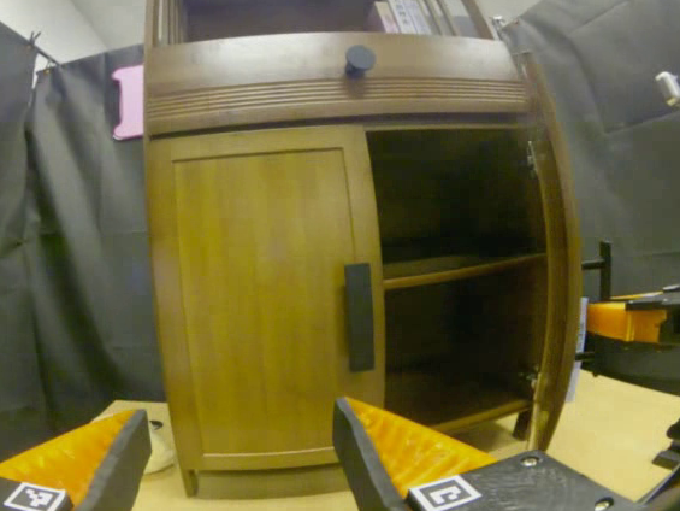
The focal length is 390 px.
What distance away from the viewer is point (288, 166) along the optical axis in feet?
1.463

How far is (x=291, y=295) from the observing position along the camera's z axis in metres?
0.457

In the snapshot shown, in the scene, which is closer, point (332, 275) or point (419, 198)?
point (332, 275)

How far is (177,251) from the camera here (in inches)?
16.46

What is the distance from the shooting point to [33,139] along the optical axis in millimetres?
915

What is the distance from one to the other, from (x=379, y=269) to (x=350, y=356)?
0.126 m

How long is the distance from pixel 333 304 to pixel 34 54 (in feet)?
4.903

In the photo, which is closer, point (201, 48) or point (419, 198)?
point (201, 48)

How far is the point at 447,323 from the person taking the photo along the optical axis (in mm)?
915

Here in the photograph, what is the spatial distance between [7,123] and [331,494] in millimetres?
1416

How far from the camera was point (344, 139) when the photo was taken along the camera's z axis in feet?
1.519

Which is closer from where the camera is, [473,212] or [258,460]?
[258,460]

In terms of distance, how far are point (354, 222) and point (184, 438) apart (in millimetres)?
391

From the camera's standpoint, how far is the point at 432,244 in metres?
0.895

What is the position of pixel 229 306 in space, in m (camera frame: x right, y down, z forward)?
(-0.128, 0.070, 0.438)

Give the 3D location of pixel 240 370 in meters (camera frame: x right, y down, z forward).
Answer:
(-0.115, 0.164, 0.448)

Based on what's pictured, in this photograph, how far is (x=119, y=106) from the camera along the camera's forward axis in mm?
1017
